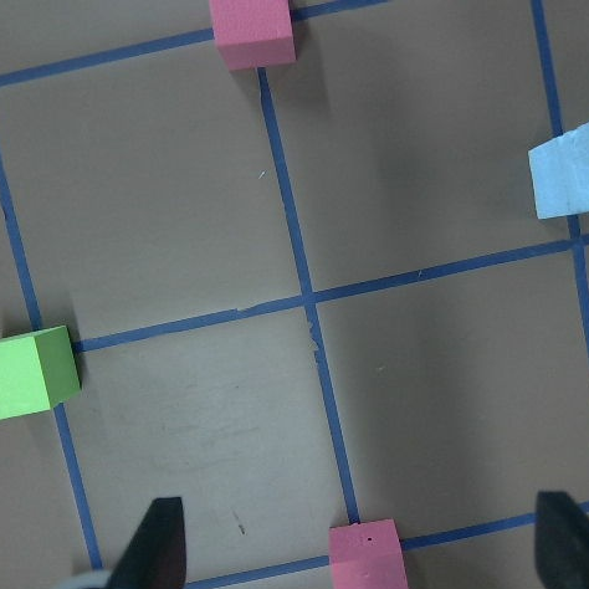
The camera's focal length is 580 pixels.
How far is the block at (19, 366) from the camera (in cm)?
45.9
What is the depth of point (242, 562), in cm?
52.8
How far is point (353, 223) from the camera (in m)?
0.504
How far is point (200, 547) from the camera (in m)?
0.527
